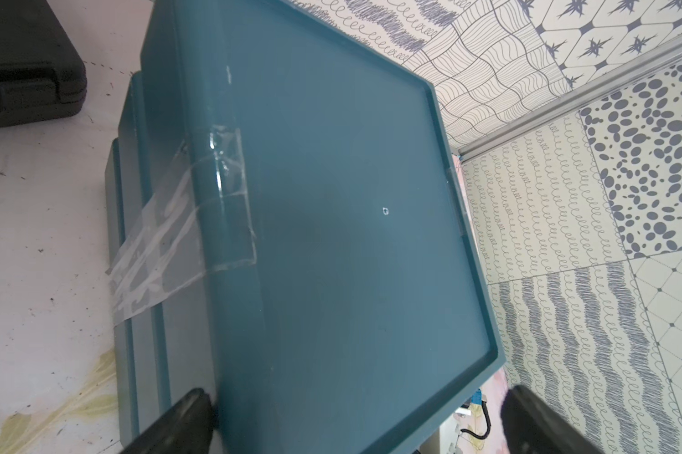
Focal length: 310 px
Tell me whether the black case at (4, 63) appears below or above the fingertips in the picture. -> The black case at (4, 63) appears above the fingertips in the picture.
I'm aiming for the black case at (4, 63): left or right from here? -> Pretty sure it's left.
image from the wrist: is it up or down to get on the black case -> Up, as the camera sees it.
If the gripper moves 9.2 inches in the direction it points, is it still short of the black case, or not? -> no
